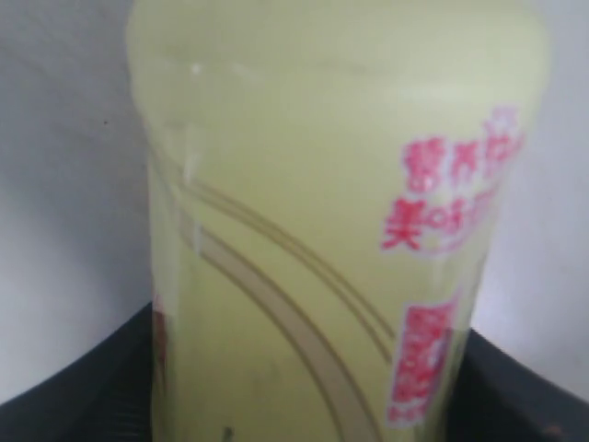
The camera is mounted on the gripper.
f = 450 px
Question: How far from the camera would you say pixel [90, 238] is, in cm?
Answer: 12.8 centimetres

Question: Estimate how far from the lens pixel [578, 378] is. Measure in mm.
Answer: 159 millimetres

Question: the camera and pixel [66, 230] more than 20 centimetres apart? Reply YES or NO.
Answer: NO

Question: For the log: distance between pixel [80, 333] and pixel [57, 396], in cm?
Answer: 7.4 centimetres

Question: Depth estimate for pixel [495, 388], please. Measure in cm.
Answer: 7.6 centimetres

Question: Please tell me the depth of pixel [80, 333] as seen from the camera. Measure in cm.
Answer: 13.9 centimetres

